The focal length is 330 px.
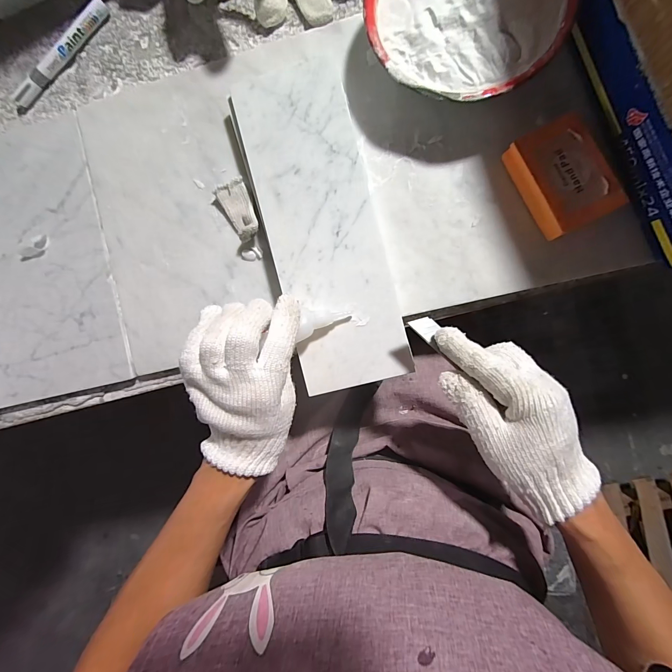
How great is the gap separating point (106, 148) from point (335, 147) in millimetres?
259

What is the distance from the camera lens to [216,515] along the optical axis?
274 millimetres

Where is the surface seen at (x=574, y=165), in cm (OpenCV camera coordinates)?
(20.5, -14.6, 28.7)

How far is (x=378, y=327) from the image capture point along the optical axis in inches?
12.19

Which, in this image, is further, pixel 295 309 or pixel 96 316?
pixel 96 316

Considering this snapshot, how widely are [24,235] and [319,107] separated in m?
0.354

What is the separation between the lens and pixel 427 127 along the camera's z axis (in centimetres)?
32.6

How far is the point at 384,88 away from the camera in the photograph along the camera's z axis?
32.9 cm

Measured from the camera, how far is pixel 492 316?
1106mm

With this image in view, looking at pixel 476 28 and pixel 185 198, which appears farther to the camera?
pixel 185 198

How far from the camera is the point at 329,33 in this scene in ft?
1.098

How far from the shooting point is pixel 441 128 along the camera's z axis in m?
0.324

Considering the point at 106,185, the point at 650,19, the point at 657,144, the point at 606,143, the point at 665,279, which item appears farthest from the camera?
the point at 665,279

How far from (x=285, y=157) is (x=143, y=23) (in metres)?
0.247

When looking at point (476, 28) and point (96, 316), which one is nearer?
point (476, 28)

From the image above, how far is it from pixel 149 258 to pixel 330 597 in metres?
0.351

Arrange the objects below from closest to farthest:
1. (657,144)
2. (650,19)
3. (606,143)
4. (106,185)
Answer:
(650,19) → (657,144) → (606,143) → (106,185)

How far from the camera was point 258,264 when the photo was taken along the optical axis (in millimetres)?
350

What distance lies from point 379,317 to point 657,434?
46.55 inches

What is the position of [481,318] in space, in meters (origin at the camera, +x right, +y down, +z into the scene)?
(0.486, -0.058, 1.113)

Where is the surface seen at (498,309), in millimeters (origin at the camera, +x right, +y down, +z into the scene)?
(532, -86, 1097)

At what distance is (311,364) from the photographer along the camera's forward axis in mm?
317

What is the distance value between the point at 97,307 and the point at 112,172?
0.488ft
